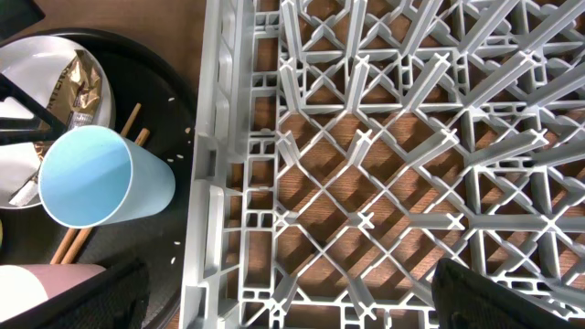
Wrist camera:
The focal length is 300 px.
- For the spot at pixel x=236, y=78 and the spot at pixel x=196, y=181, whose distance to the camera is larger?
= spot at pixel x=236, y=78
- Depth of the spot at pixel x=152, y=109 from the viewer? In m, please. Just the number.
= 0.316
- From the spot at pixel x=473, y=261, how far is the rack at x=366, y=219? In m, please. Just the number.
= 0.101
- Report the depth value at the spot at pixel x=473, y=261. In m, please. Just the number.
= 0.248
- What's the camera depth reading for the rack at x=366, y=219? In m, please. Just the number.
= 0.240
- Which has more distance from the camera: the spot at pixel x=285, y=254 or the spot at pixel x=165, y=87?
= spot at pixel x=165, y=87
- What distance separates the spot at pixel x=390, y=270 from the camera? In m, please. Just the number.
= 0.261
